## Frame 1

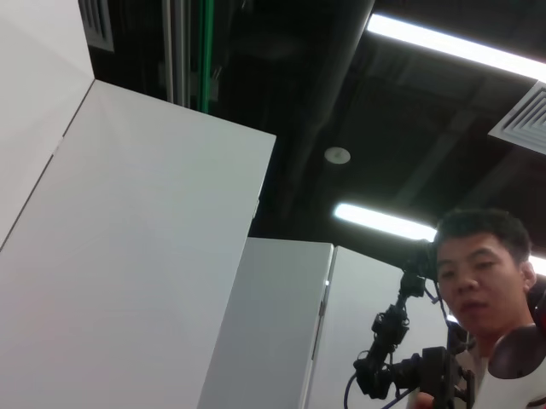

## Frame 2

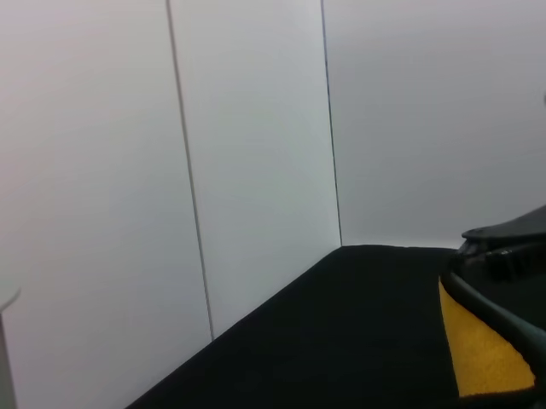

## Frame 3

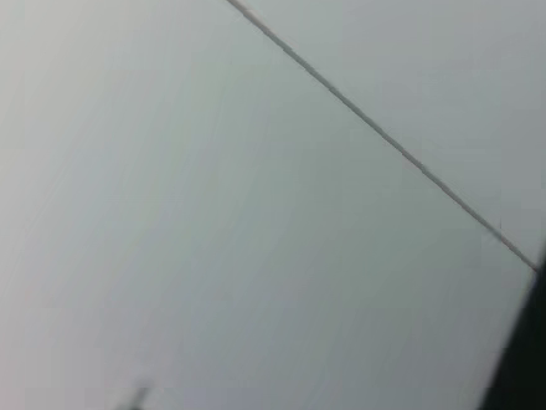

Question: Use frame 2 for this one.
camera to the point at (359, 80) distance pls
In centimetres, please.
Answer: The range from the camera to the point at (359, 80) is 82.9 centimeters.

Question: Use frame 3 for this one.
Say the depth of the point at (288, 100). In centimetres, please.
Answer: The picture puts the point at (288, 100) at a depth of 52.5 centimeters.

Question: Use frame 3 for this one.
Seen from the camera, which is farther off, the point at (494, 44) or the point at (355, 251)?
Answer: Comparing how far the point at (494, 44) and the point at (355, 251) are from the camera, the farther is the point at (494, 44).

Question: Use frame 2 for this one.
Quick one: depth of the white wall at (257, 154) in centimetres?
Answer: The camera's distance to the white wall at (257, 154) comes out to 66.4 centimeters.

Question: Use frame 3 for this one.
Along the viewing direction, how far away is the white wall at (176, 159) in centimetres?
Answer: By my estimate, the white wall at (176, 159) is 46.9 centimeters from the camera.

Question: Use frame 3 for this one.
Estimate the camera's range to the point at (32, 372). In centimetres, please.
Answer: The estimated depth of the point at (32, 372) from the camera is 39.2 centimeters.

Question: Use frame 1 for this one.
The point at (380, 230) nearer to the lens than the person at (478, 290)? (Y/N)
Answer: N

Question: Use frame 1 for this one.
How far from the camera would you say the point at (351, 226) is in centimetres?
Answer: The point at (351, 226) sits 432.6 centimeters from the camera.

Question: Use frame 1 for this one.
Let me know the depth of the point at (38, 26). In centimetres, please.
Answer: The point at (38, 26) is at a depth of 75.9 centimeters.

